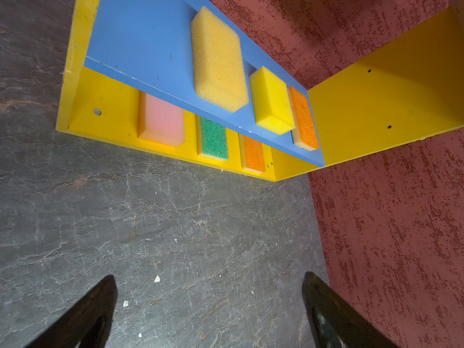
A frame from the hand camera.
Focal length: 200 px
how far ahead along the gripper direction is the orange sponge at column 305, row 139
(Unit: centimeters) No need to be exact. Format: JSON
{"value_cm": 30}
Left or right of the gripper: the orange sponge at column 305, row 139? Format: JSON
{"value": "right"}
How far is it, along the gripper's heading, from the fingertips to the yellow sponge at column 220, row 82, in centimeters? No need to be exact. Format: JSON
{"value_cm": 18}
